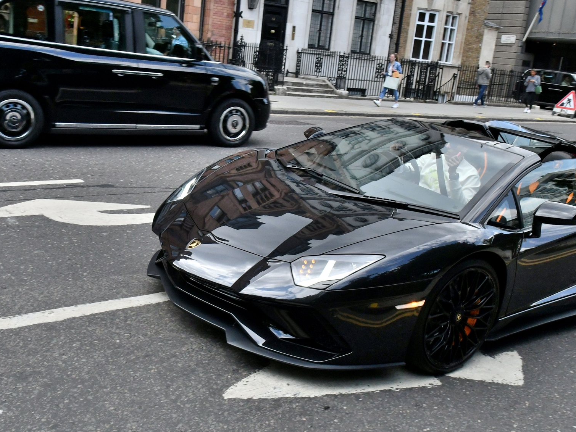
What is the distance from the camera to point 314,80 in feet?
83.9

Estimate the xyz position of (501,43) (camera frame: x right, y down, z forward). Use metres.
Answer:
(11.92, -9.68, 38.14)

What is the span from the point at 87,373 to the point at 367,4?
89.5 feet

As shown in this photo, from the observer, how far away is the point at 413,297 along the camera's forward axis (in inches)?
137

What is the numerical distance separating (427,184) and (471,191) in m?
0.27

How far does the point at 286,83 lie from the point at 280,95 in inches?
62.8

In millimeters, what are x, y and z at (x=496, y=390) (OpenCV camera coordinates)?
(1121, 938, 3731)

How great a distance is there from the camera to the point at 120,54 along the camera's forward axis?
859 centimetres

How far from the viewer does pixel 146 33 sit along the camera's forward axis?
29.0 ft

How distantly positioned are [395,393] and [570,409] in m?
0.95

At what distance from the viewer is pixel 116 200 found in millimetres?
6410

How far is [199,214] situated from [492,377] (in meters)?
1.91

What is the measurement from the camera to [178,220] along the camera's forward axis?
160 inches

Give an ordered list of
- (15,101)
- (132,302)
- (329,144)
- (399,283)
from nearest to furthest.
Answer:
(399,283) → (132,302) → (329,144) → (15,101)

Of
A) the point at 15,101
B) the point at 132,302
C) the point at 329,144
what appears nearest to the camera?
the point at 132,302

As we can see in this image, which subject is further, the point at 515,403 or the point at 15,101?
the point at 15,101

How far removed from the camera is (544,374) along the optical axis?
402 cm

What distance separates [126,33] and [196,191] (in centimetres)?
511

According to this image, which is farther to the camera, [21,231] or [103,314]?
[21,231]

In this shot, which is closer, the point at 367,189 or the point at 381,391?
the point at 381,391

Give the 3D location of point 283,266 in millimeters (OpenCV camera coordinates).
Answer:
(-23, 254, 3412)

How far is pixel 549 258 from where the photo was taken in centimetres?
426

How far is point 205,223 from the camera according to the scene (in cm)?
387
